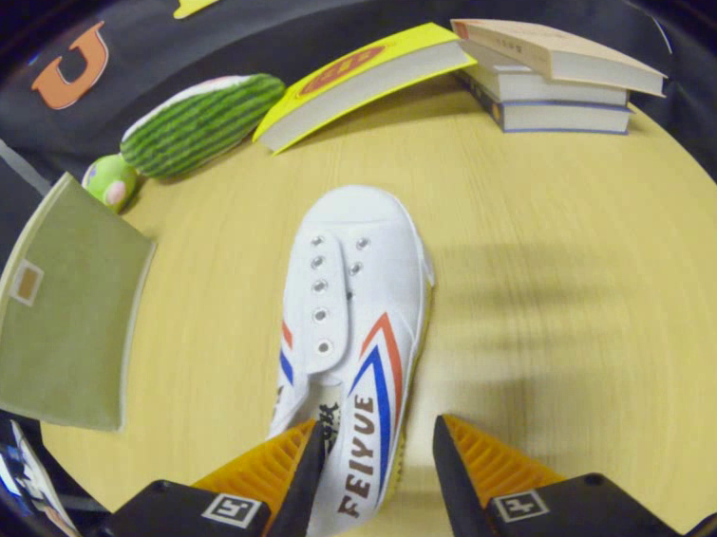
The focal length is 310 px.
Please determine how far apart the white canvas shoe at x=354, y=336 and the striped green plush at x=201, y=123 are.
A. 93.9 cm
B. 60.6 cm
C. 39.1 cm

C

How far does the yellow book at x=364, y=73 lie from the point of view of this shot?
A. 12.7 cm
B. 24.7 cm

B

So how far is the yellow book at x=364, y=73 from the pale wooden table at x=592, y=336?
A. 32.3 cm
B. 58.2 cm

A

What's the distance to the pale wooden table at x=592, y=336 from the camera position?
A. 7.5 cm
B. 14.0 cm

B

